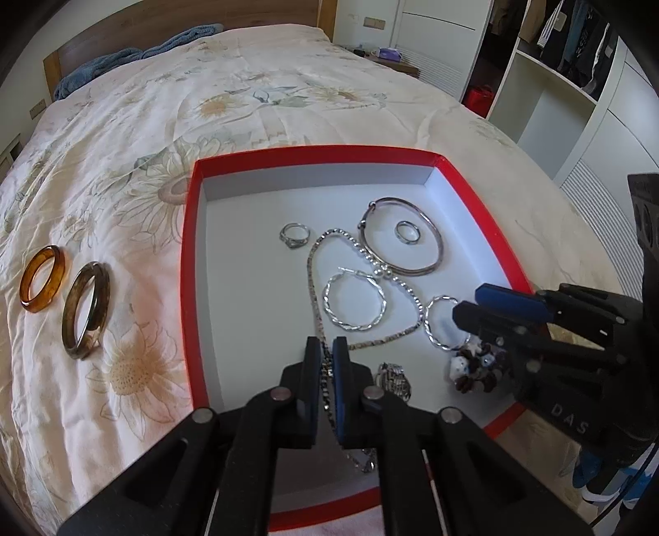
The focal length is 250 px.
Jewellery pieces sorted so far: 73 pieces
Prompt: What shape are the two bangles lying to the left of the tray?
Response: Round rings

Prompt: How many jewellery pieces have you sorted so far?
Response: 73 pieces

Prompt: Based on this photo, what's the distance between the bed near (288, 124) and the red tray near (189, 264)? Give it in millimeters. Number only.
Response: 214

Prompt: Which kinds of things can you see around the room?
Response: Bed, jewellery, tray, wardrobe, hanging clothes

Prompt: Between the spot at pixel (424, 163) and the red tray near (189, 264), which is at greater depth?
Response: spot at pixel (424, 163)

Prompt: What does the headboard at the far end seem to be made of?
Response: Wood

